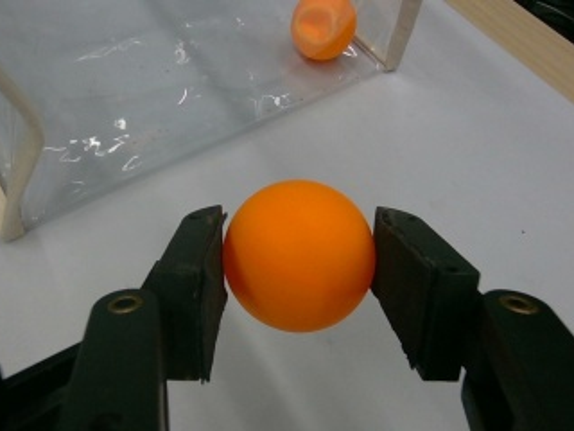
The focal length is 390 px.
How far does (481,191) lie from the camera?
0.728 feet

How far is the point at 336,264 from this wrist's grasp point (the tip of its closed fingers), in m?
0.038

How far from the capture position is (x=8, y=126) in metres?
0.200

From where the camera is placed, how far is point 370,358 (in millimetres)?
170

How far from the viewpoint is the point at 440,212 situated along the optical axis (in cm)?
21.1

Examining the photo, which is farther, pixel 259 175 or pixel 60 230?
pixel 259 175

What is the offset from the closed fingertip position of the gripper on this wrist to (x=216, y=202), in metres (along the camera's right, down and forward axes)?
(-0.039, -0.013, 0.083)

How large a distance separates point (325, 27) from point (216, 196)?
0.118 m

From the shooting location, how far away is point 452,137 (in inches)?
9.41

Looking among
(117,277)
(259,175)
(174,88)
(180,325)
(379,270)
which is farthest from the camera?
(174,88)

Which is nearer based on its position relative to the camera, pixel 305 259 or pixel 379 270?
pixel 305 259

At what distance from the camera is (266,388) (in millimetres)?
158

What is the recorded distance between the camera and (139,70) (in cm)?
23.0

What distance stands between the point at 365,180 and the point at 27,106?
6.22 inches

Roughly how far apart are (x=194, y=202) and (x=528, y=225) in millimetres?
177

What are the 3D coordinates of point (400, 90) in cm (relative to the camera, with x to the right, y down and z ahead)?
(7.2, -8.0, 25.3)

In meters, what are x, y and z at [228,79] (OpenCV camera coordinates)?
(-0.036, -0.083, 0.236)

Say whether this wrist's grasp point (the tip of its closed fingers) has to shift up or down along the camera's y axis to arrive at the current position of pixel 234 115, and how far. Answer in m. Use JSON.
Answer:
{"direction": "up", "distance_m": 0.064}

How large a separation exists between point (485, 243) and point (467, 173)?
44mm

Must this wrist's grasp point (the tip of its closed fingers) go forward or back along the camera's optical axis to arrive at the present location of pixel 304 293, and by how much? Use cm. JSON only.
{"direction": "back", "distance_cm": 3.6}

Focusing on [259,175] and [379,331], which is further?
[259,175]

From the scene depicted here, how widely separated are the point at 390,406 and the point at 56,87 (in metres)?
0.238

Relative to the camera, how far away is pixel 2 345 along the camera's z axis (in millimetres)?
151

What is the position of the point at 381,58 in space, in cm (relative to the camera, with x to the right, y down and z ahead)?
(6.1, -10.2, 25.7)

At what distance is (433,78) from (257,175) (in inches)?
5.64

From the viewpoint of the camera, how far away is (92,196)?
187mm

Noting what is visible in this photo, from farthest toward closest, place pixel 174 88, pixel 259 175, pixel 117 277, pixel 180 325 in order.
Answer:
pixel 174 88, pixel 259 175, pixel 117 277, pixel 180 325
